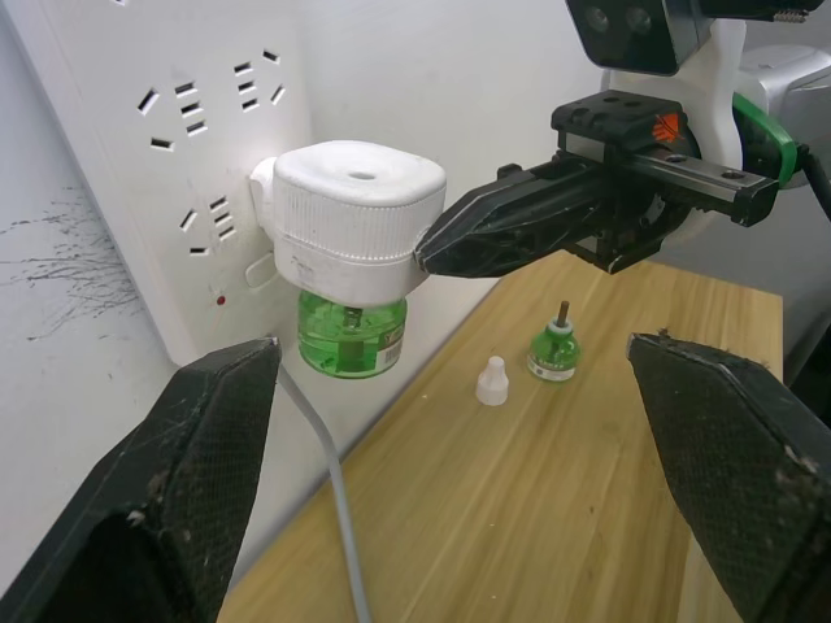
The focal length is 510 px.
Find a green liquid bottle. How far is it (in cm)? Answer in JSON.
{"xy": [347, 334], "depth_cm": 18.9}
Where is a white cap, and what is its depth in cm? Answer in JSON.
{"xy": [491, 383], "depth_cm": 41.3}
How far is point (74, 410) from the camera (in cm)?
19.0
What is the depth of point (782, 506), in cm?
6.1
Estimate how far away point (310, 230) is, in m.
0.17
